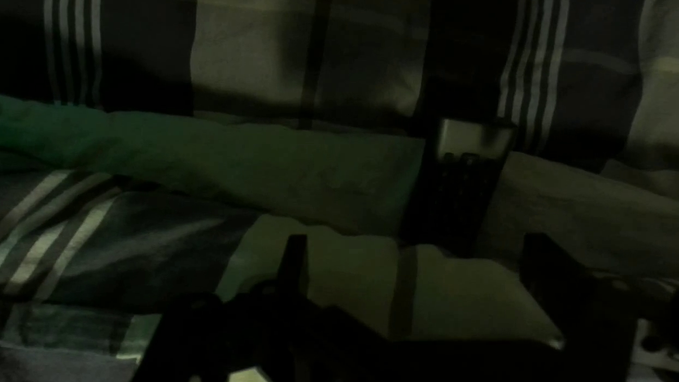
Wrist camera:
Query: Estimate the camera's range to the remote control. Answer in a sentence.
Result: Its depth is about 0.260 m.
